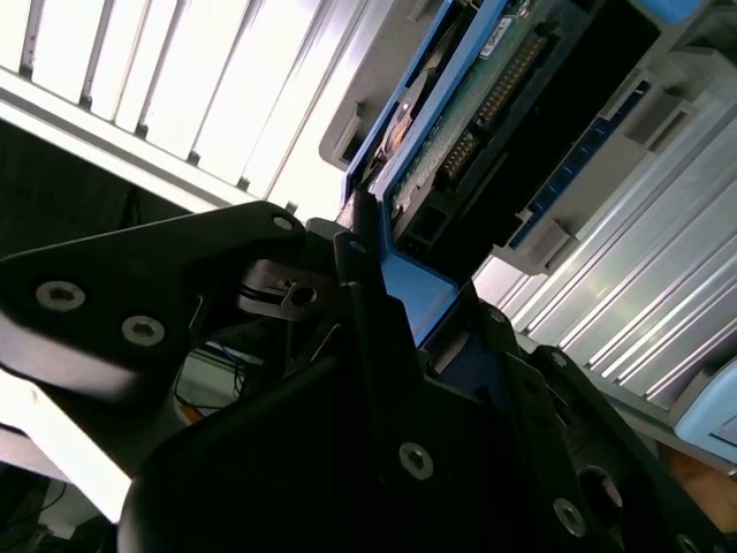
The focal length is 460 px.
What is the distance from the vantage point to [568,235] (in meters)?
0.332

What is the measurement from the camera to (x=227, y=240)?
99mm

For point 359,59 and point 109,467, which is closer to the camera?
point 109,467

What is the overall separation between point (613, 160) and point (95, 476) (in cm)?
35.5

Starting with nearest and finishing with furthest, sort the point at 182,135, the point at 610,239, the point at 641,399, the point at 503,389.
the point at 503,389 → the point at 182,135 → the point at 610,239 → the point at 641,399

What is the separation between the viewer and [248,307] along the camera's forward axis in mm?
107

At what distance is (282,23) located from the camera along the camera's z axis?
292 millimetres

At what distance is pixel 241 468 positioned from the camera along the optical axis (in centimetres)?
6.2

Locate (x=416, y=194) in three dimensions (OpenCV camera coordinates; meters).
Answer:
(0.014, -0.023, 0.132)

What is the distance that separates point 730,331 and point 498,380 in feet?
1.427

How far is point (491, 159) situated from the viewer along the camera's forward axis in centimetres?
11.7

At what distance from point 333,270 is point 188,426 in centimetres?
5.7

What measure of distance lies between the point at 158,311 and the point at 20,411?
0.026 m

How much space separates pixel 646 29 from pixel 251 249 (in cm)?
10.1

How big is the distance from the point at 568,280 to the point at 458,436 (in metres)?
0.339

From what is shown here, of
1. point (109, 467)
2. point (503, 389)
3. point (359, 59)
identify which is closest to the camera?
point (109, 467)

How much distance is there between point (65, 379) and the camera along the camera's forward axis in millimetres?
67

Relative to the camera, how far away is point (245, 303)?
10.7 cm

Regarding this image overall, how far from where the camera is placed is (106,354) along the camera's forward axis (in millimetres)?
65

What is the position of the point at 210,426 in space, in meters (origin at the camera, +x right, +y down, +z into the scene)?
(-0.023, 0.022, 0.065)

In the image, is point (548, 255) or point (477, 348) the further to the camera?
point (548, 255)

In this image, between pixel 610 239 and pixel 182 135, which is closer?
pixel 182 135

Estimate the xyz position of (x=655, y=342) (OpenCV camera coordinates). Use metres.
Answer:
(0.267, 0.065, 0.417)
